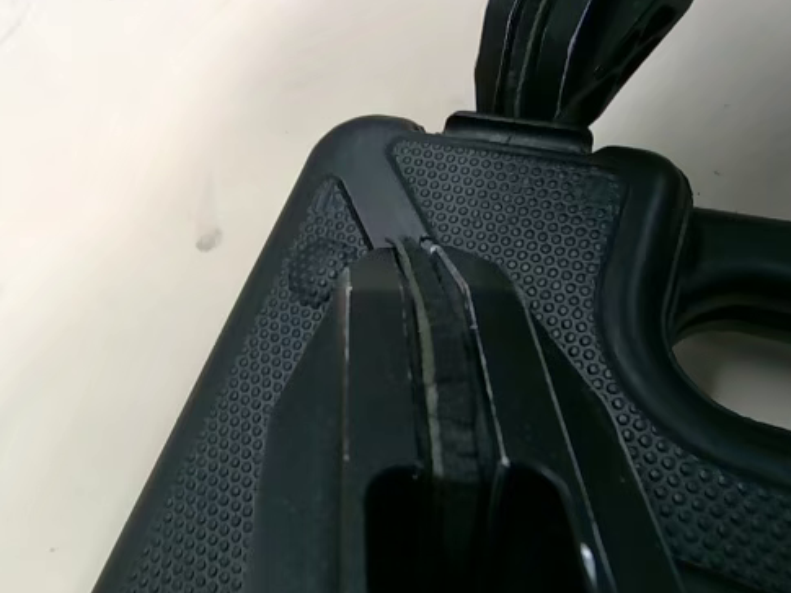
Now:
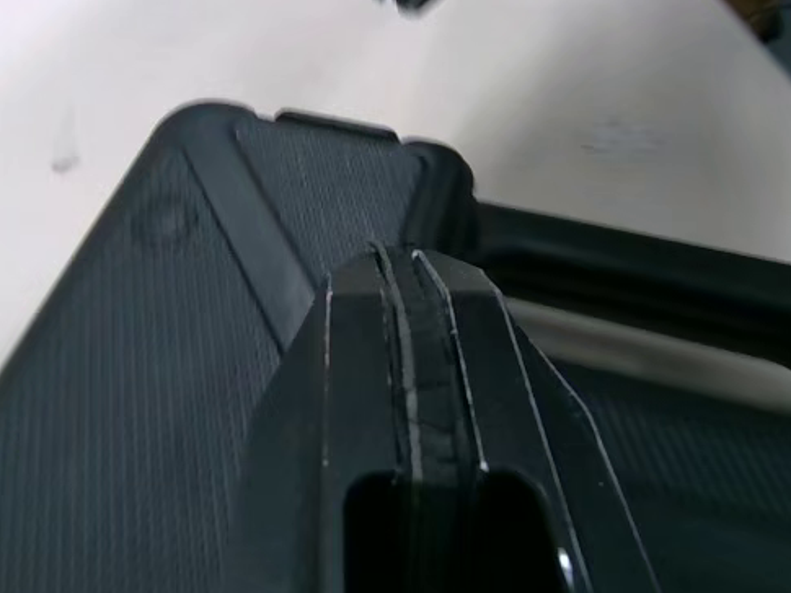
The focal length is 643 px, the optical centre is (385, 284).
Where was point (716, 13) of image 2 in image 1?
out of view
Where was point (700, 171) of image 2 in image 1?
out of view
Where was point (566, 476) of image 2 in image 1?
on the gripper
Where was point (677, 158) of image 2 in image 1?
out of view
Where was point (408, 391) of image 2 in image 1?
on the gripper
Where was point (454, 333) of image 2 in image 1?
on the gripper
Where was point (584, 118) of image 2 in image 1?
out of view
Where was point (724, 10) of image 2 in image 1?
out of view
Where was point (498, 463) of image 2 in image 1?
on the gripper
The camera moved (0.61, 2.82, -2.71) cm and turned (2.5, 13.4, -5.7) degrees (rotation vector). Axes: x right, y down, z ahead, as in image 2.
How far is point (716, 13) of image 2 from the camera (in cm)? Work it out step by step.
Same point in image 1: out of view, so can't triangulate
Estimated depth ≈ 24.4 cm
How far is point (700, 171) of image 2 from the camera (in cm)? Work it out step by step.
Same point in image 1: out of view, so can't triangulate
Estimated depth ≈ 19.8 cm
